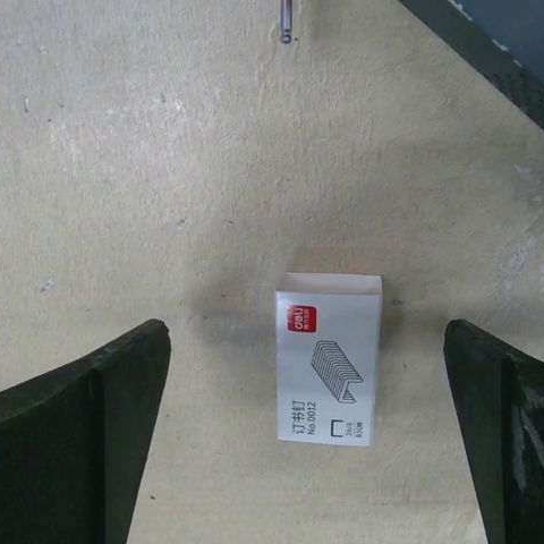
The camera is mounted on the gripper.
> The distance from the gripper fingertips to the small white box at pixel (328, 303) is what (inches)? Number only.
0.6
